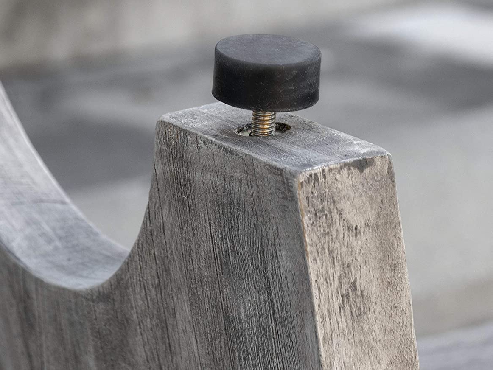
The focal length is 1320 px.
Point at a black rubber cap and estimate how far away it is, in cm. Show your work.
Pixel: (267, 72)
Endpoints: (215, 68), (319, 76)
Span in pixels = sqrt((319 - 215)^2 + (76 - 68)^2) = 104 px
Physical span: about 3.0 cm
Depth = focal length * physical span / span in pixels = 1320 * 3.0 / 104 = 38.1 cm
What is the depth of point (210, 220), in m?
0.385
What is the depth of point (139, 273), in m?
0.420
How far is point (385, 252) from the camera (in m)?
0.369
